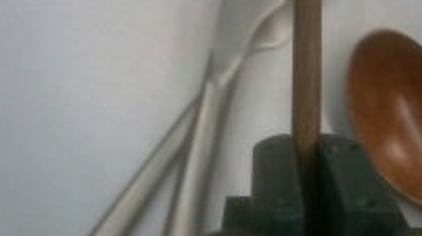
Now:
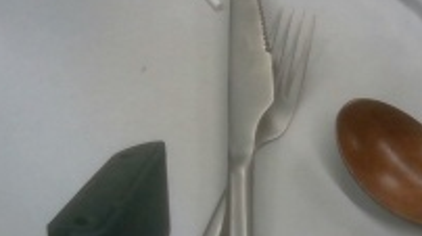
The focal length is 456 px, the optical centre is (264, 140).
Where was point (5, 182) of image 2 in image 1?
out of view
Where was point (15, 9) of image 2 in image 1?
out of view
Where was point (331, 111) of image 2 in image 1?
[350, 34]
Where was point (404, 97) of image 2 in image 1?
out of view
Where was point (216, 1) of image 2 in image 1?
out of view
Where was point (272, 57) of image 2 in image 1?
out of view
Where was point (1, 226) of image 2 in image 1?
out of view
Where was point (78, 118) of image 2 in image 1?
out of view
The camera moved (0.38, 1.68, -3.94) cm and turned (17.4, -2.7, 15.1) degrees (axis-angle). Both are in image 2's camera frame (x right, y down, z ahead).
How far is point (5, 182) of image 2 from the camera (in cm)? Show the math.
Same point in image 1: out of view, so can't triangulate
Depth ≈ 20.3 cm
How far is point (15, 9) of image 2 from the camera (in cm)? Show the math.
Same point in image 1: out of view, so can't triangulate
Depth ≈ 24.8 cm
